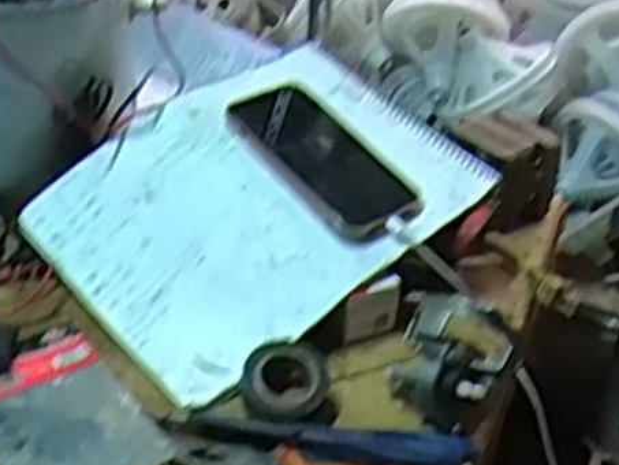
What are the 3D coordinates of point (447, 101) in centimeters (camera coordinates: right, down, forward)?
(15.6, -14.8, 110.6)

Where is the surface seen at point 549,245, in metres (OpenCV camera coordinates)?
(0.213, 0.012, 0.864)

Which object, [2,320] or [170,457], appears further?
[2,320]

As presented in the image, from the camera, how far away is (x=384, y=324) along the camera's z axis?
0.725 meters

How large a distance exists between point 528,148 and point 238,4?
0.407 m

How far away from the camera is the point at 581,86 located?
3.586 feet

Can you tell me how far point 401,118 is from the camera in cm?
81.6

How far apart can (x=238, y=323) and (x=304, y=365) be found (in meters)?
0.060

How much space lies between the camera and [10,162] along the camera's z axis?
787mm

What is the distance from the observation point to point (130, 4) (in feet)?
2.742

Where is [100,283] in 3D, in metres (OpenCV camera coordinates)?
(-0.152, 0.037, 0.730)

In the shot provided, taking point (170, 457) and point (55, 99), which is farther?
point (55, 99)

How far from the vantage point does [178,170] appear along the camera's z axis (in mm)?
753

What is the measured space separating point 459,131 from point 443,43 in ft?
0.832

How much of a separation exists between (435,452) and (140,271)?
0.848 feet

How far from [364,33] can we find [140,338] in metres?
0.551

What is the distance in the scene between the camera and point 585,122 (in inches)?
40.73

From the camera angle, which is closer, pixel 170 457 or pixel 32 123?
pixel 170 457

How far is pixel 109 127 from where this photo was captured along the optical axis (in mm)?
783

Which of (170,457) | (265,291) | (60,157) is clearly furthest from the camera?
(60,157)

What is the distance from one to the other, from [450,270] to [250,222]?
0.151 m

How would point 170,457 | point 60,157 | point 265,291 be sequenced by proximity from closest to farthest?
point 170,457 < point 265,291 < point 60,157

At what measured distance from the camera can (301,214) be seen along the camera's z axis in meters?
0.735
